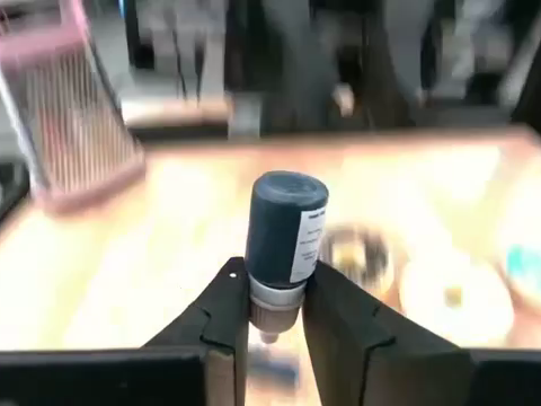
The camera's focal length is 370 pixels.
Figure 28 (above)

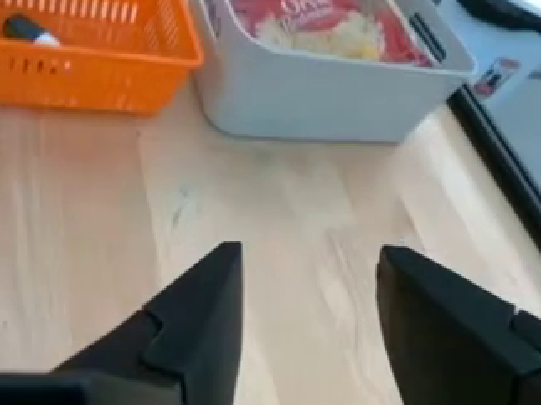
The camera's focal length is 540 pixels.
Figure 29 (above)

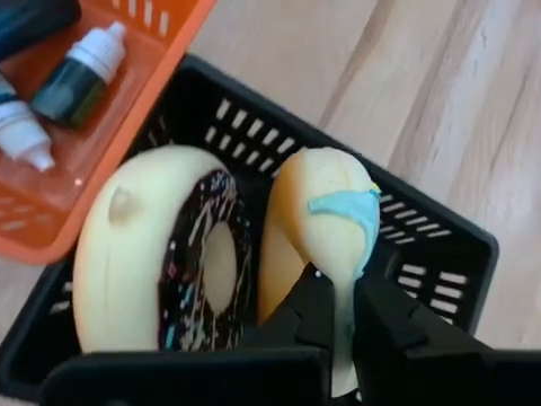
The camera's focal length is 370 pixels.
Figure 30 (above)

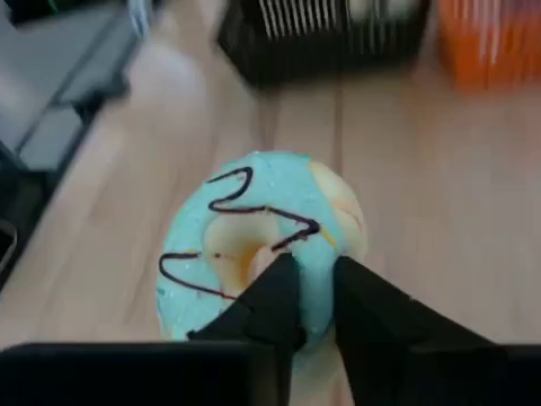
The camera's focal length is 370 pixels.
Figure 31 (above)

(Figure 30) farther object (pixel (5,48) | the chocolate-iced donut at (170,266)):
Pixel (5,48).
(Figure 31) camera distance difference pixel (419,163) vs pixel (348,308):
12.1 cm.
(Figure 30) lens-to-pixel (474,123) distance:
22.5 cm.
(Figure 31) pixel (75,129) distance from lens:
33.3 cm.
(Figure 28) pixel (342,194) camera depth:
46.4 cm.
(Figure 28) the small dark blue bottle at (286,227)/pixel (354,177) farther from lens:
Pixel (354,177).
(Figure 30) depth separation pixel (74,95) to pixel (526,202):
8.5 cm.
